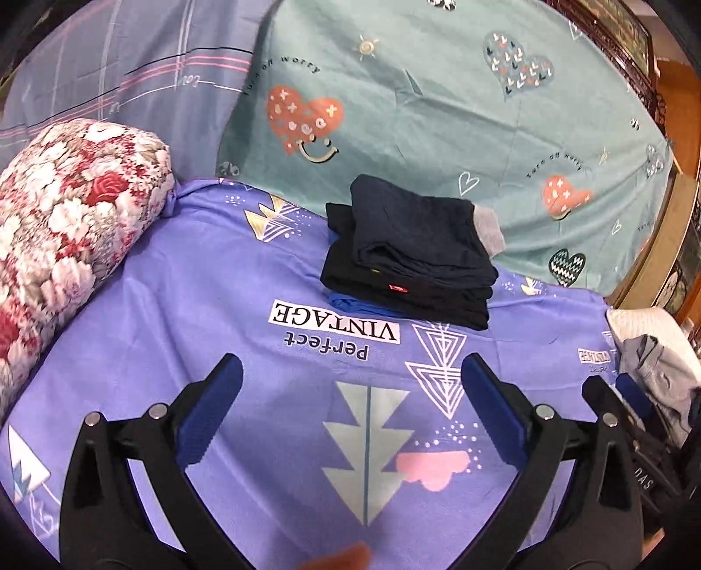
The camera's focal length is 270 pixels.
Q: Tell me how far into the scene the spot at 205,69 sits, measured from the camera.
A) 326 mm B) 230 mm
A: A) 326 mm
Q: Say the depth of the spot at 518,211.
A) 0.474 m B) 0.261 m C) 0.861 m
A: A) 0.474 m
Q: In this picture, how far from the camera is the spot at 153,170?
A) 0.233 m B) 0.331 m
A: B) 0.331 m
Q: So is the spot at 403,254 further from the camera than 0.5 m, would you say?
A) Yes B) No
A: B) No
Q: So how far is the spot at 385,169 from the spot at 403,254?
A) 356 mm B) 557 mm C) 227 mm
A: C) 227 mm
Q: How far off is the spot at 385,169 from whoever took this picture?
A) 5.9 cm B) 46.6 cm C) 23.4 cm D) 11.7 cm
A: B) 46.6 cm
